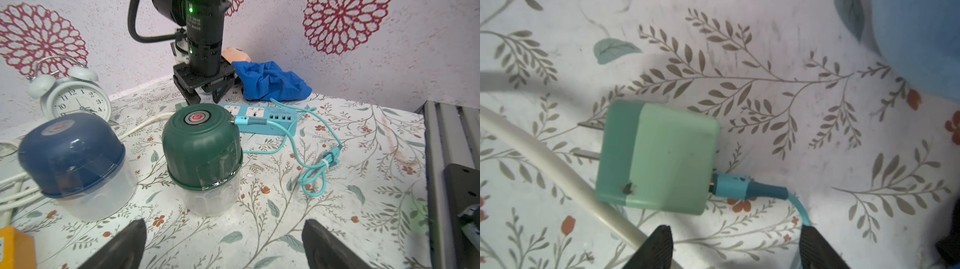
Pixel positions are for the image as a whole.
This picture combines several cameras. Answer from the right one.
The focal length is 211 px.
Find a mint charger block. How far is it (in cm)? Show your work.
Pixel: (658, 157)
Endpoints: (602, 148), (713, 168)
Size in the image = sqrt((713 - 602)^2 + (168 - 148)^2) = 113 px
Physical size ≈ 4.6 cm
Distance = focal length * physical size / size in the image = 211 * 4.6 / 113 = 8.6 cm
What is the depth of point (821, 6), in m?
0.112
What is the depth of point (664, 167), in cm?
8.7
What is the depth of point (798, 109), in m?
0.115
